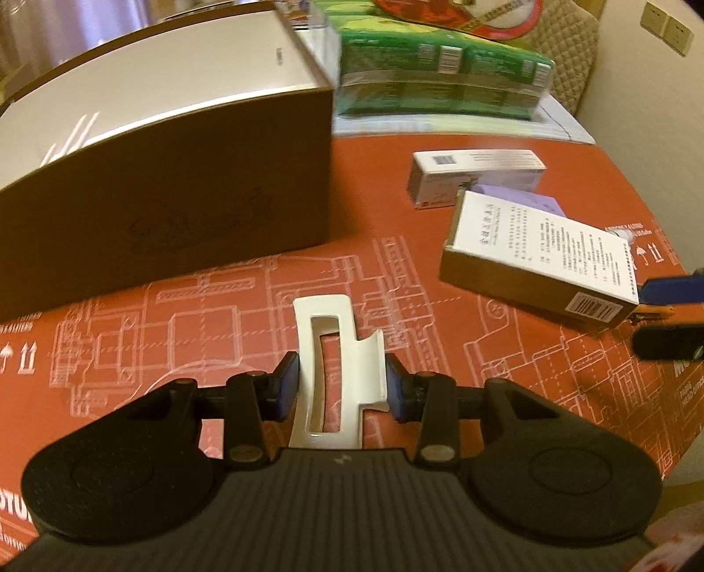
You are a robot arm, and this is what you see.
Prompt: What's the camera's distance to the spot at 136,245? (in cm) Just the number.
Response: 17.1

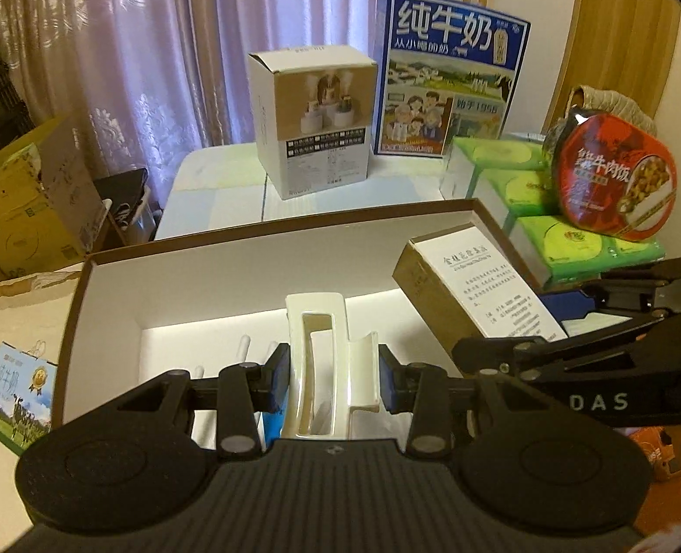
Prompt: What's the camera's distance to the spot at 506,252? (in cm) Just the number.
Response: 23.9

